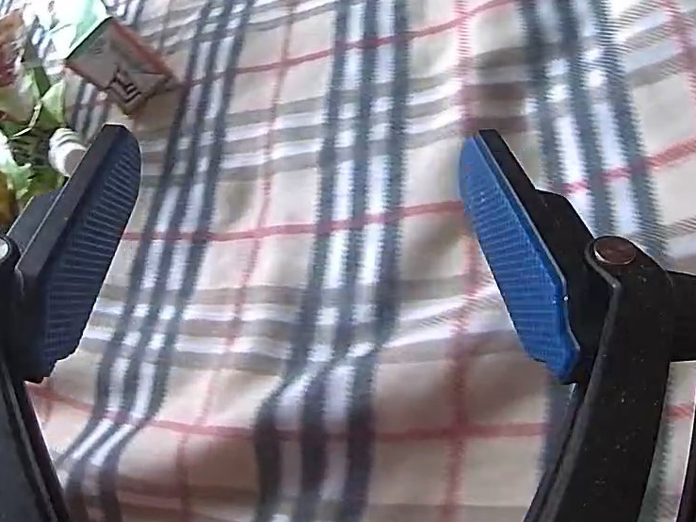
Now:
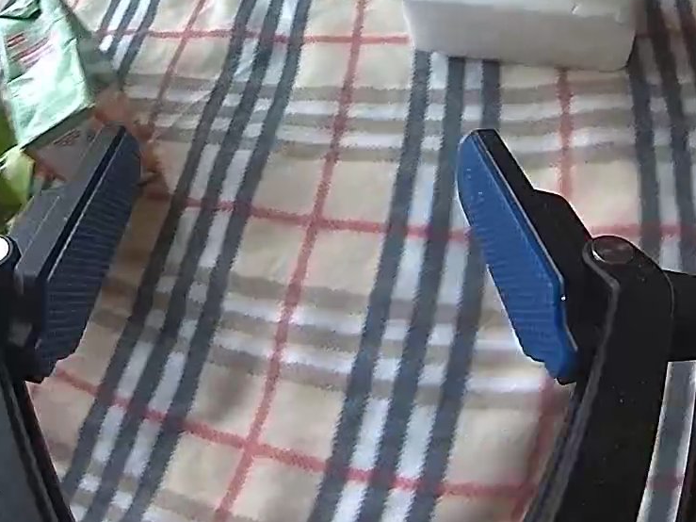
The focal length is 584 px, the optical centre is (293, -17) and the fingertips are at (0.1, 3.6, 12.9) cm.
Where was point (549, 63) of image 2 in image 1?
out of view
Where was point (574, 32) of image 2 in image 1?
out of view
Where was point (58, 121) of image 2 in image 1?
[89, 33]
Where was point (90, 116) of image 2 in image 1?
[112, 26]
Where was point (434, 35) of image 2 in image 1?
out of view
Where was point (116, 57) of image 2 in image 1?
[128, 16]
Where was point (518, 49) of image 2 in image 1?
out of view
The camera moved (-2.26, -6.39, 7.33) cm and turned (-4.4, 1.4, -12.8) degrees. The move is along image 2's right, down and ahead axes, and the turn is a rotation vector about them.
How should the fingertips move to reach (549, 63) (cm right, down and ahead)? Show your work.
Same point in image 1: out of view, so can't triangulate
Depth by eye ≈ 18.4 cm
Right of the camera ≈ 8.7 cm
Down from the camera ≈ 2.7 cm
From the fingertips = (right, down, depth) - fingertips = (8.7, 2.7, 18.4) - (0.1, 3.6, 12.9) = (8.6, -0.9, 5.5) cm
Between the fingers? no
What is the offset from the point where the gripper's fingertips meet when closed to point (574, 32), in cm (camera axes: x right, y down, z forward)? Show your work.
Same point in image 1: out of view, so can't triangulate
Depth by eye ≈ 17.0 cm
Right of the camera ≈ 9.0 cm
Down from the camera ≈ 1.6 cm
From the fingertips = (right, down, depth) - fingertips = (9.0, 1.6, 17.0) - (0.1, 3.6, 12.9) = (8.9, -2.0, 4.1) cm
Between the fingers? no
